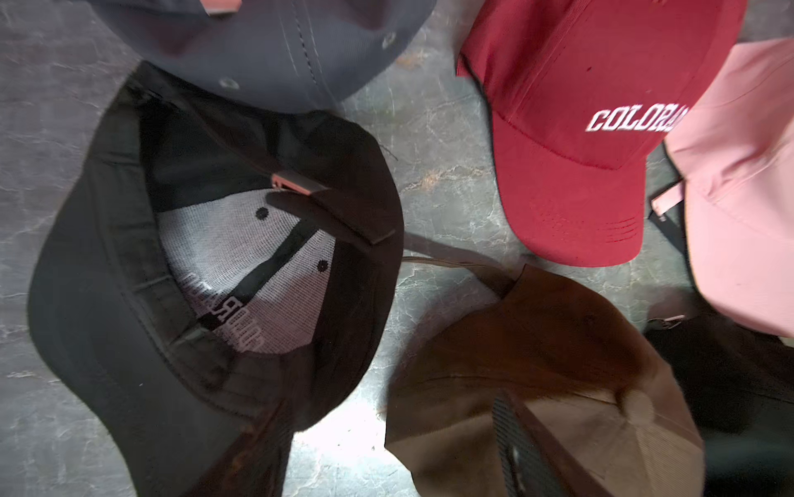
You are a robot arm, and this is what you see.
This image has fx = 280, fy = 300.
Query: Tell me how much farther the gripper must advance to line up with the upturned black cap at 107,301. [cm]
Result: 6.7 cm
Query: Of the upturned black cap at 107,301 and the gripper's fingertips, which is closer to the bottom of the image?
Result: the gripper's fingertips
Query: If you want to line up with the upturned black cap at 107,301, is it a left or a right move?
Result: left
